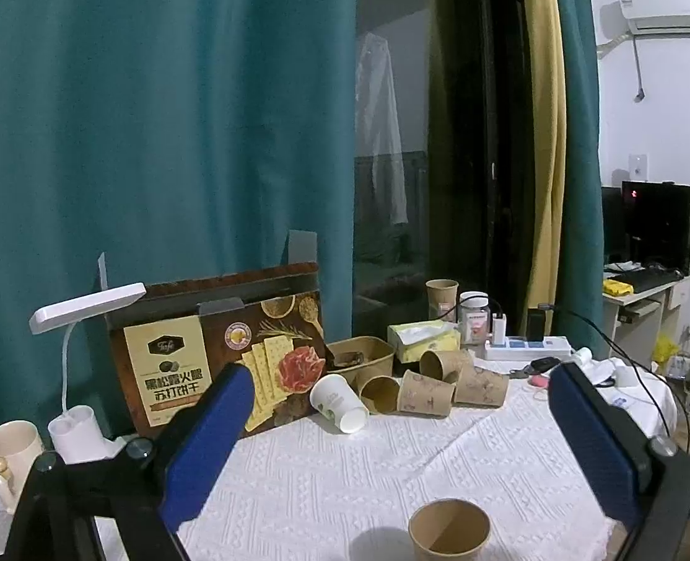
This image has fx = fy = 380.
Input: Which one is more distant from the lens: the desk lamp at (88, 308) or the power strip at (528, 348)? Reply in plain English.
Output: For the desk lamp at (88, 308) versus the power strip at (528, 348), the deeper object is the power strip.
Input: Estimate the distance from the camera to the white cup at (339, 404). Reply in plain English.
Output: In this image, the depth of the white cup at (339, 404) is roughly 581 mm.
Input: Could you estimate how much farther the tissue box at (423, 336) is from the camera than the white tablecloth at (342, 494)? Reply in plain English.
Output: How much farther the tissue box at (423, 336) is than the white tablecloth at (342, 494) from the camera: 279 mm.
Input: Given the point at (449, 383) and the brown paper cup at (449, 543), return the one closer to the camera. Reply in plain English.
Output: For the point at (449, 383) versus the brown paper cup at (449, 543), closer to the camera is the brown paper cup at (449, 543).
